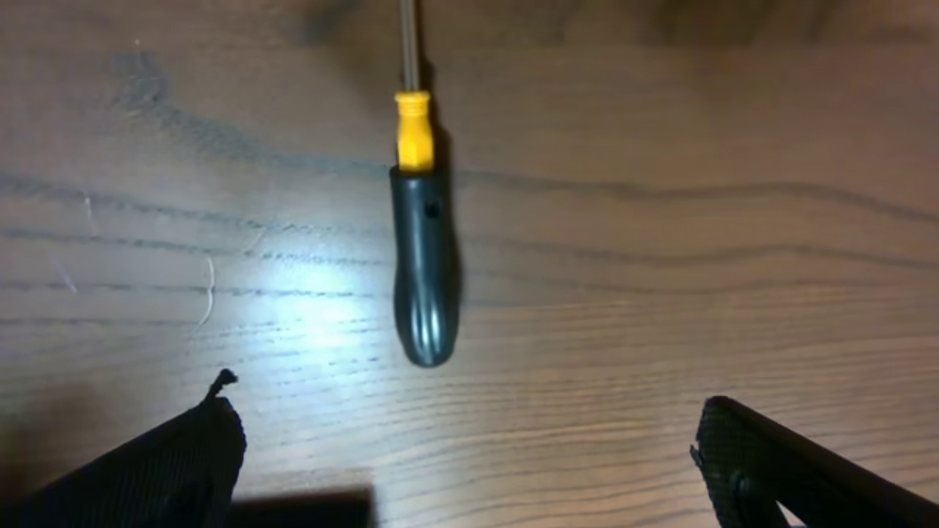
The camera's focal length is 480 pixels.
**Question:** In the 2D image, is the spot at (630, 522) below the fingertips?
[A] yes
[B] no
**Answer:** A

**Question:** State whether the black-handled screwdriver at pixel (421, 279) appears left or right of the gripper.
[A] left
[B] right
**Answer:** A

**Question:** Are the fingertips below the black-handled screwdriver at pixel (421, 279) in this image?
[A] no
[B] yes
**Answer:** B

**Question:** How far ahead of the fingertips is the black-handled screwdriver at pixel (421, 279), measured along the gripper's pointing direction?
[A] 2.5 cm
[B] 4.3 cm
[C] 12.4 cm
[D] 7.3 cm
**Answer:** D

